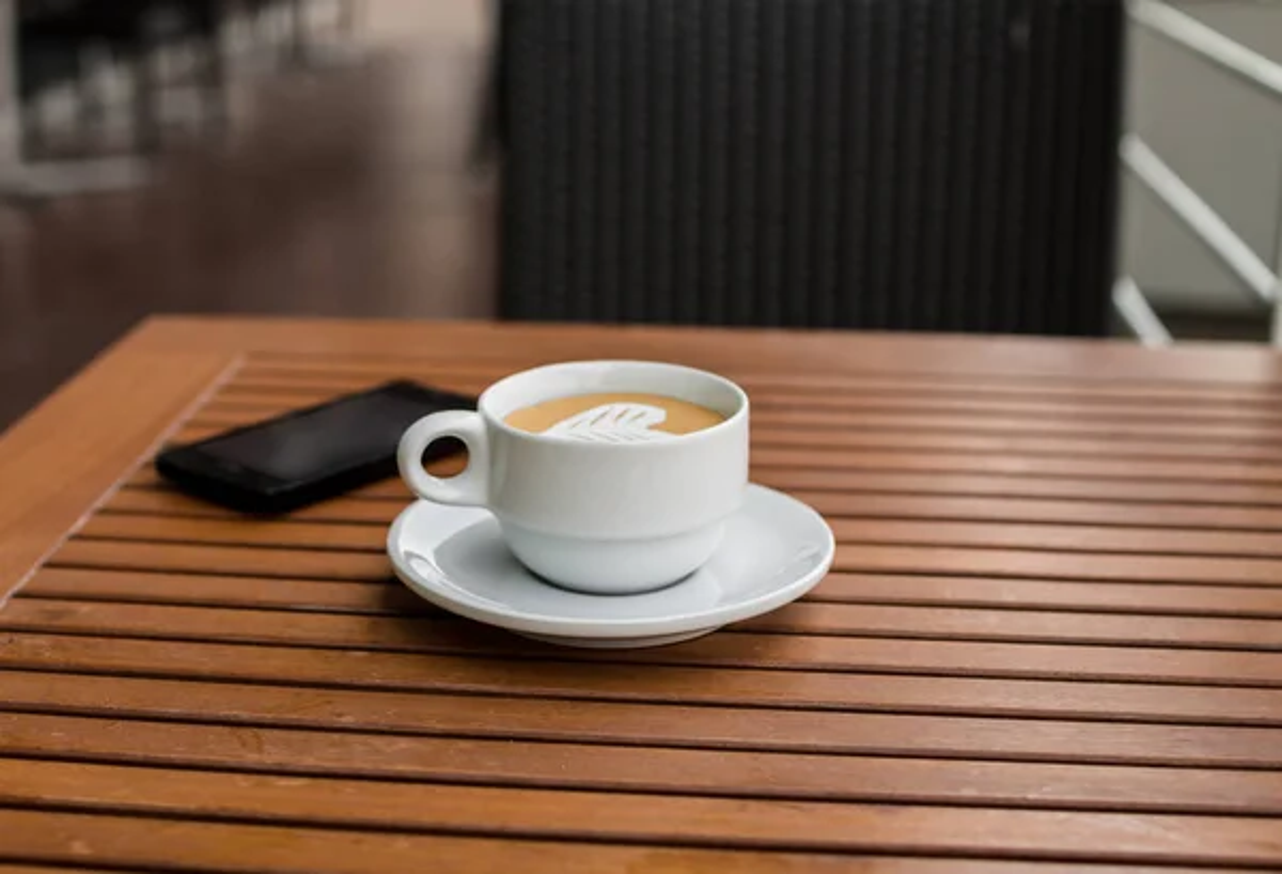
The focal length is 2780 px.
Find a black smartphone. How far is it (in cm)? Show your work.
Pixel: (306, 449)
Edge pixels: (174, 484), (473, 402)
Span in pixels = sqrt((473 - 174)**2 + (484 - 402)**2) = 310 px
Physical span ~ 11.7 cm
Distance = focal length * physical span / span in pixels = 2780 * 11.7 / 310 = 104.9 cm
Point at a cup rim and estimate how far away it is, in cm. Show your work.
Pixel: (616, 445)
Edge pixels: (477, 409), (748, 404)
Span in pixels = sqrt((748 - 477)**2 + (409 - 404)**2) = 271 px
Physical span ~ 8.8 cm
Distance = focal length * physical span / span in pixels = 2780 * 8.8 / 271 = 90.3 cm
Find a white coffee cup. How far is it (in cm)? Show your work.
Pixel: (595, 481)
Edge pixels: (398, 460), (744, 490)
Span in pixels = sqrt((744 - 398)**2 + (490 - 460)**2) = 347 px
Physical span ~ 11.2 cm
Distance = focal length * physical span / span in pixels = 2780 * 11.2 / 347 = 89.7 cm
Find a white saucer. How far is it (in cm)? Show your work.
Pixel: (614, 622)
Edge pixels: (400, 575), (827, 567)
Span in pixels = sqrt((827 - 400)**2 + (575 - 567)**2) = 427 px
Physical span ~ 14.1 cm
Distance = focal length * physical span / span in pixels = 2780 * 14.1 / 427 = 91.8 cm
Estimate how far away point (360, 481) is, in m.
1.035
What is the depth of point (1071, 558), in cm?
97.0
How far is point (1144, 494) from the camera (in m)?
1.041
